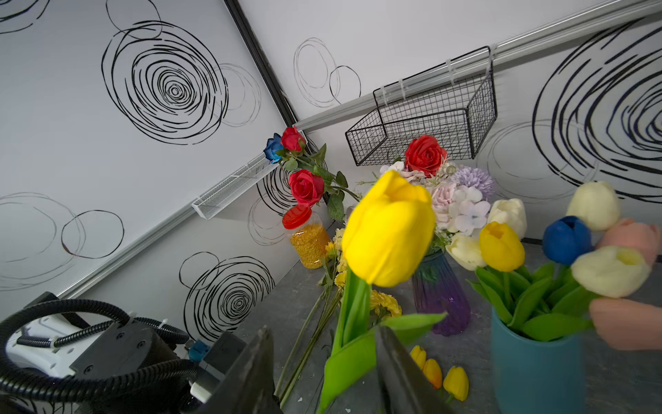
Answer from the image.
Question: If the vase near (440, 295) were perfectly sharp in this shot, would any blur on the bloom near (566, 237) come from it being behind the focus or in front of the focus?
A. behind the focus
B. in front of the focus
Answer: B. in front of the focus

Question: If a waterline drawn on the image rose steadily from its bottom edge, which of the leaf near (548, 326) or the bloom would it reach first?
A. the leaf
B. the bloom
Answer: A. the leaf

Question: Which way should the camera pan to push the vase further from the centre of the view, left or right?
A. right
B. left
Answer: B. left

